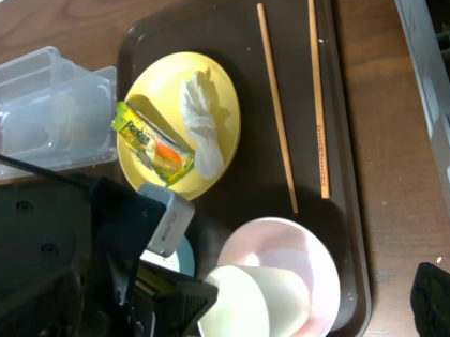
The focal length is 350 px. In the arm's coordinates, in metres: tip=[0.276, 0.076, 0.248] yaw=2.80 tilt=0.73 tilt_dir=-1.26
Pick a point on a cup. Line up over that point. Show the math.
Cup: pixel (258, 313)
Where the gripper would land: (376, 239)
Error right in the picture ≈ -0.075 m
Error up in the picture ≈ -0.054 m
Picture right, in the arm's axes = (cos(yaw), sin(yaw)) = (cos(2.80), sin(2.80)) = (-0.942, 0.335)
Picture up, in the arm's axes = (-sin(yaw), cos(yaw)) = (-0.335, -0.942)
Move = error right × picture right + error up × picture up = -0.075 × (-0.942, 0.335) + (-0.054) × (-0.335, -0.942) = (0.089, 0.026) m
Goal = tip + move = (0.276, 0.076) + (0.089, 0.026) = (0.365, 0.102) m
Distance to move = √(0.089² + 0.026²) = 0.093 m
Lined up already (within 0.02 m)? 0.093 ≥ 0.02, so no
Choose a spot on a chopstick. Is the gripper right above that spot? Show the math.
Chopstick: pixel (260, 8)
Where the gripper would land: (376, 239)
Error right in the picture ≈ -0.111 m
Error up in the picture ≈ 0.256 m
Picture right, in the arm's axes = (cos(yaw), sin(yaw)) = (cos(2.80), sin(2.80)) = (-0.942, 0.335)
Picture up, in the arm's axes = (-sin(yaw), cos(yaw)) = (-0.335, -0.942)
Move = error right × picture right + error up × picture up = -0.111 × (-0.942, 0.335) + 0.256 × (-0.335, -0.942) = (0.019, -0.278) m
Goal = tip + move = (0.276, 0.076) + (0.019, -0.278) = (0.295, -0.202) m
Distance to move = √(0.019² + (-0.278)²) = 0.279 m
Lined up (within 0.02 m)? 0.279 ≥ 0.02, so no
